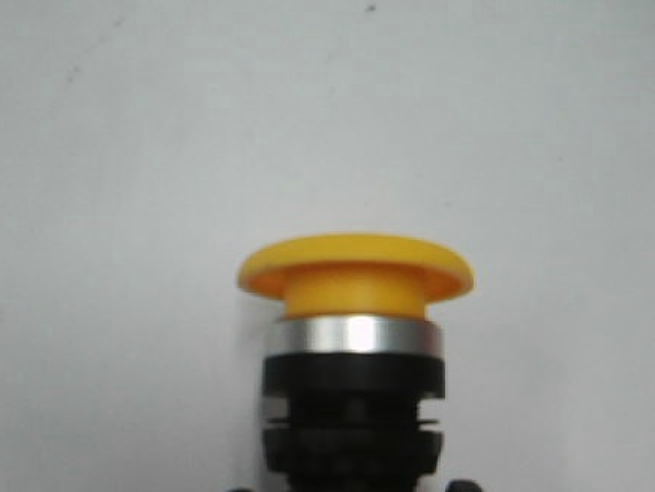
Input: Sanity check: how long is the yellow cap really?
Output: 36 mm
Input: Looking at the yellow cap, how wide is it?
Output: 11 mm
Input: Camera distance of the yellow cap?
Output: 108 mm
